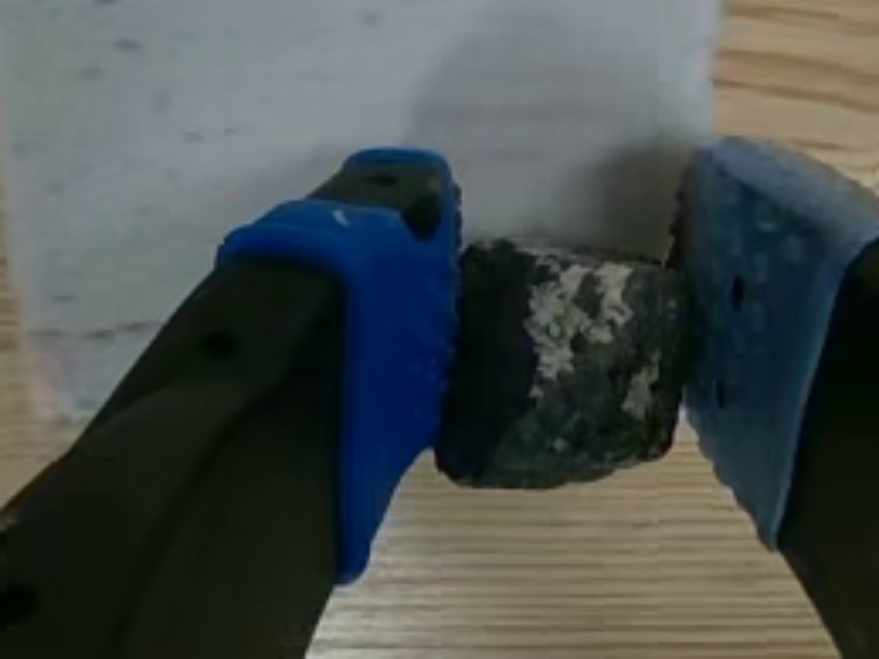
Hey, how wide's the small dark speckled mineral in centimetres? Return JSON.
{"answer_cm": 2.2}

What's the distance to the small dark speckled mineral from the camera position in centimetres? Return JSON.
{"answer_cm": 12.8}

